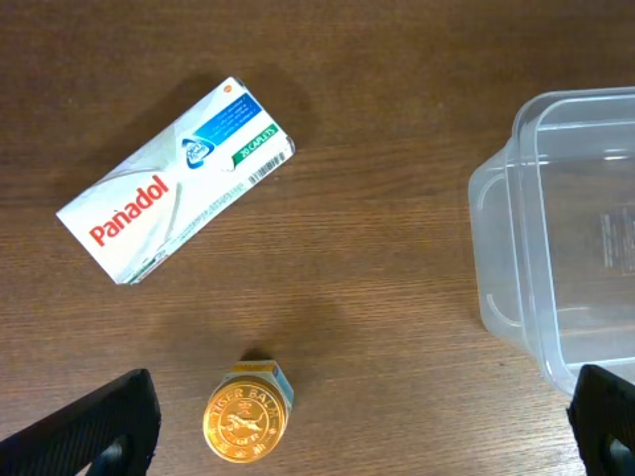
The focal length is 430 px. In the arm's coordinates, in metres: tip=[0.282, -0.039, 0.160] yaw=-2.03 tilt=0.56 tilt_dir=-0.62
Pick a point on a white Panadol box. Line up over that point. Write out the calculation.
White Panadol box: at (177, 198)
Spot straight below the gripper: (338, 320)
Offset right in the picture ≈ -0.089 m
Offset up in the picture ≈ 0.067 m
Picture right, in the arm's axes = (cos(yaw), sin(yaw)) = (cos(-2.03), sin(-2.03)) = (-0.443, -0.896)
Picture up, in the arm's axes = (-sin(yaw), cos(yaw)) = (0.896, -0.443)
Move = offset right × picture right + offset up × picture up = -0.089 × (-0.443, -0.896) + 0.067 × (0.896, -0.443) = (0.099, 0.050) m
Goal = tip + move = (0.282, -0.039) + (0.099, 0.050) = (0.381, 0.011) m
Distance to move = √(0.099² + 0.050²) = 0.111 m
Lined up already (within 0.02 m)? 0.111 ≥ 0.02, so no
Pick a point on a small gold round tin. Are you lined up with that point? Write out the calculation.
Small gold round tin: at (248, 422)
Spot straight below the gripper: (338, 320)
Offset right in the picture ≈ -0.044 m
Offset up in the picture ≈ -0.043 m
Picture right, in the arm's axes = (cos(yaw), sin(yaw)) = (cos(-2.03), sin(-2.03)) = (-0.443, -0.896)
Picture up, in the arm's axes = (-sin(yaw), cos(yaw)) = (0.896, -0.443)
Move = offset right × picture right + offset up × picture up = -0.044 × (-0.443, -0.896) + (-0.043) × (0.896, -0.443) = (-0.019, 0.058) m
Goal = tip + move = (0.282, -0.039) + (-0.019, 0.058) = (0.263, 0.019) m
Distance to move = √((-0.019)² + 0.058²) = 0.061 m
Lined up (within 0.02 m)? 0.061 ≥ 0.02, so no
